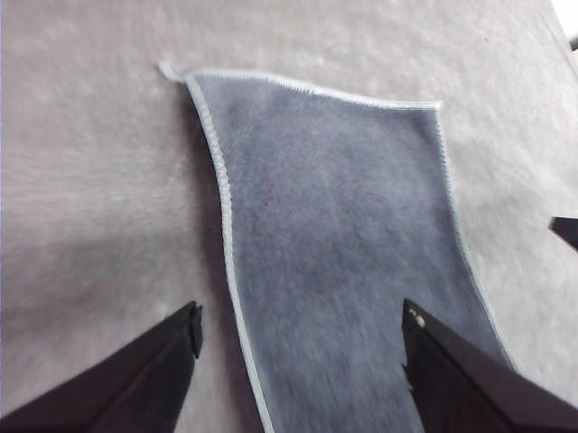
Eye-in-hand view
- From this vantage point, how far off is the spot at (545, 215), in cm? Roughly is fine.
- 49 cm.
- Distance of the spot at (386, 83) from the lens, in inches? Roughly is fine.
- 14 in.
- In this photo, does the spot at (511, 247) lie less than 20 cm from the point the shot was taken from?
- No.
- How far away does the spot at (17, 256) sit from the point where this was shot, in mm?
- 162 mm.
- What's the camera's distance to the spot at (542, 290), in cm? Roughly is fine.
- 43 cm.
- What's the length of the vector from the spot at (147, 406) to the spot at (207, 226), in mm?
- 133 mm.
